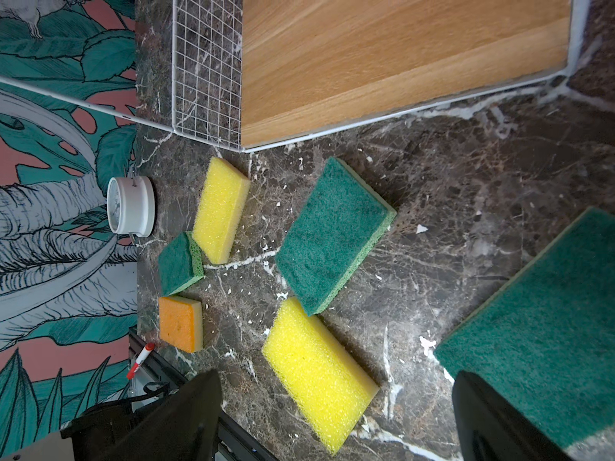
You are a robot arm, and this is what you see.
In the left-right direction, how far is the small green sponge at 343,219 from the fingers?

0.4 in right

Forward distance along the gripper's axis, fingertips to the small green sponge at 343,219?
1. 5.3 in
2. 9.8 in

1

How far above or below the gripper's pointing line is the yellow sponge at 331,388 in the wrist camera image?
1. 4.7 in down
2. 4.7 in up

1

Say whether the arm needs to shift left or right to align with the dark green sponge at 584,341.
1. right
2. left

1

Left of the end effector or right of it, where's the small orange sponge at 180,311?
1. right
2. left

2

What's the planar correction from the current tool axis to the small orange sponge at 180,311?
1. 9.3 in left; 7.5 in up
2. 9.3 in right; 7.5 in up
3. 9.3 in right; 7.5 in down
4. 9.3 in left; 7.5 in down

4

